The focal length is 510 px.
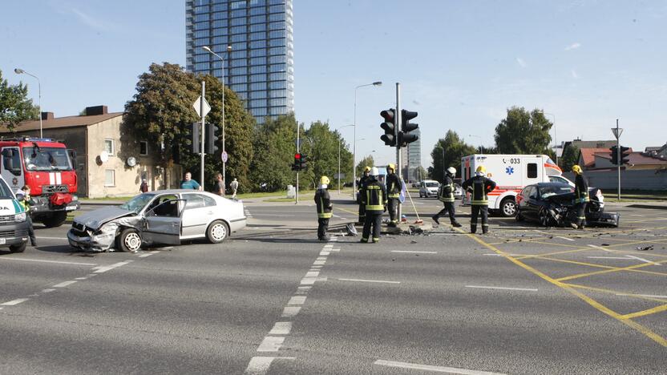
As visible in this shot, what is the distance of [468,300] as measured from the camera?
22.7 feet

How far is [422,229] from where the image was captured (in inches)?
597

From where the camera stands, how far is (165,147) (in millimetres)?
51031

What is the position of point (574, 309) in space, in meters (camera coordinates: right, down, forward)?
(2.97, 1.51, 6.33)

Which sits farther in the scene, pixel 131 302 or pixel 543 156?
pixel 543 156

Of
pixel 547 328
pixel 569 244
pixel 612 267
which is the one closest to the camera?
pixel 547 328

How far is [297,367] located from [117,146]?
46.6 meters

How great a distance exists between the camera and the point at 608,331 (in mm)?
5402

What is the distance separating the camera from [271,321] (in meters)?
5.89

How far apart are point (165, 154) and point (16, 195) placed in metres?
39.9

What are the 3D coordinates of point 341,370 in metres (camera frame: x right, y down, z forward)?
(0.07, 1.54, 4.32)

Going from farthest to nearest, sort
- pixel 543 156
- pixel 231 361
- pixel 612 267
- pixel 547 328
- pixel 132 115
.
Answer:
pixel 132 115 > pixel 543 156 > pixel 612 267 > pixel 547 328 > pixel 231 361

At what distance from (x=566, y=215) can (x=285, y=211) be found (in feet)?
46.1

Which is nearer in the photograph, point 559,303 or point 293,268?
point 559,303

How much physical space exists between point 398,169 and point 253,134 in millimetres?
46003

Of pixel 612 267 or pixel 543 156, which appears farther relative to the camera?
pixel 543 156

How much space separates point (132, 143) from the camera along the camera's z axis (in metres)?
48.0

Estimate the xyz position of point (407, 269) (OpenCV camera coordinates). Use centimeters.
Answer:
(134, 148, 927)

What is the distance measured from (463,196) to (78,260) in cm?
1759

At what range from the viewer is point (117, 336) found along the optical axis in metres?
5.32

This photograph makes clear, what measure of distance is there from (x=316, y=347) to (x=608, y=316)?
355 cm

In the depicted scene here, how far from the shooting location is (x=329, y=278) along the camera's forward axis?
8.48m

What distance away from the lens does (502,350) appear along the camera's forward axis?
4812 mm
